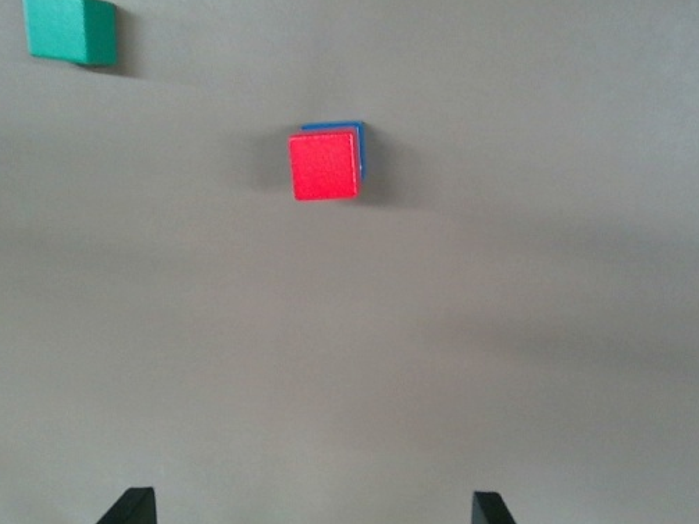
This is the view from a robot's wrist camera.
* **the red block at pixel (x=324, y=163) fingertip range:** 29.6 centimetres.
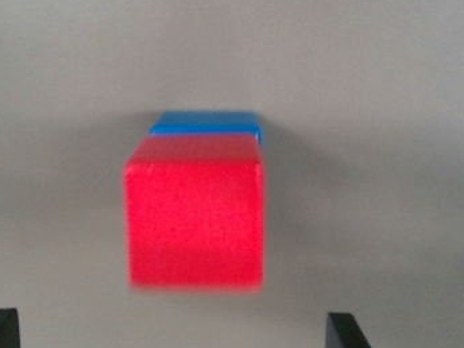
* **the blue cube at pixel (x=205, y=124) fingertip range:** 11.0 centimetres.
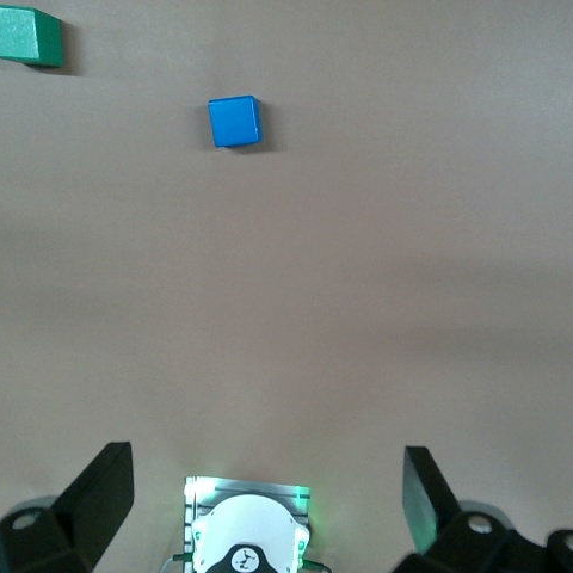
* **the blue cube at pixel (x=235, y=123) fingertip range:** 42.7 centimetres.
